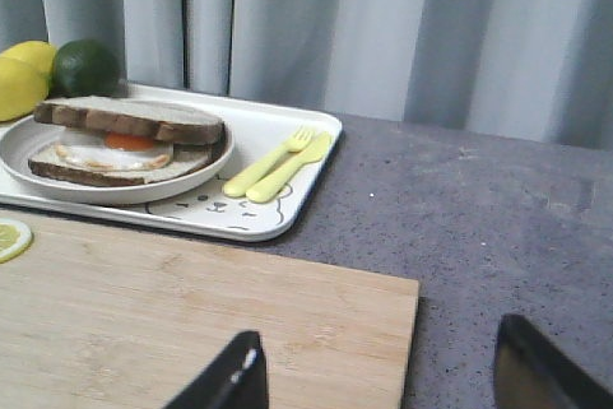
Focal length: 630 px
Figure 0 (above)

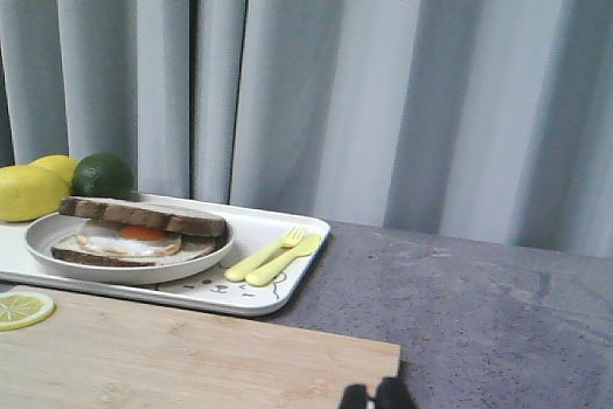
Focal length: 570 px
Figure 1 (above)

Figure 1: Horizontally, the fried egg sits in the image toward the left.
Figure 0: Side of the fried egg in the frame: left.
